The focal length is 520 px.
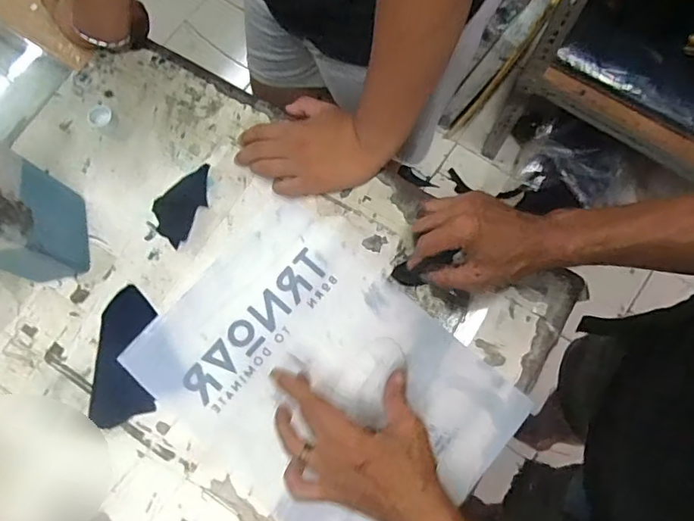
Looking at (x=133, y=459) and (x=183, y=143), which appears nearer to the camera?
(x=133, y=459)

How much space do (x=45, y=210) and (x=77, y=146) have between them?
0.129 metres

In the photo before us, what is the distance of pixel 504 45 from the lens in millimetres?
1016

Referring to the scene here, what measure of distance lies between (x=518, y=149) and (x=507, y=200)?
0.151 metres

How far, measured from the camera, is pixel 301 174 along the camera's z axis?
0.552m

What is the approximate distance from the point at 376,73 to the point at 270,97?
0.507 metres

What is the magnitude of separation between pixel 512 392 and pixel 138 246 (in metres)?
0.427

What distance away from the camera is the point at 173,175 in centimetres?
59.6

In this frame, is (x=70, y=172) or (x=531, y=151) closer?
(x=70, y=172)

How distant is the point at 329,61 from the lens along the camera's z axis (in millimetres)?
652

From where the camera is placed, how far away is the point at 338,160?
21.12 inches

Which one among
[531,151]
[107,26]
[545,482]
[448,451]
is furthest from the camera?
[531,151]

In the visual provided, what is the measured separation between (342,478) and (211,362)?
0.647ft

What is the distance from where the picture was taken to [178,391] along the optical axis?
533 mm

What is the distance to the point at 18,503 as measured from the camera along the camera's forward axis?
20.03 inches

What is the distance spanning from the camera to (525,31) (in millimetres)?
1012

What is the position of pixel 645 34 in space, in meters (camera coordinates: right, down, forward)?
(0.551, -0.417, 0.959)

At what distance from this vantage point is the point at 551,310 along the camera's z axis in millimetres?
535

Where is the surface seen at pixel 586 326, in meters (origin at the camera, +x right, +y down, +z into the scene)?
(0.302, 0.084, 0.658)

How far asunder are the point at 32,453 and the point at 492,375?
0.470 metres

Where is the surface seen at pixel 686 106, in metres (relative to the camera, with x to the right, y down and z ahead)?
(0.628, -0.286, 0.963)

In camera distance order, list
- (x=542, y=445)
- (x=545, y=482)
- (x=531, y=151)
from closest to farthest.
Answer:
(x=545, y=482), (x=542, y=445), (x=531, y=151)

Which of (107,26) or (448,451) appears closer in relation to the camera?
(448,451)
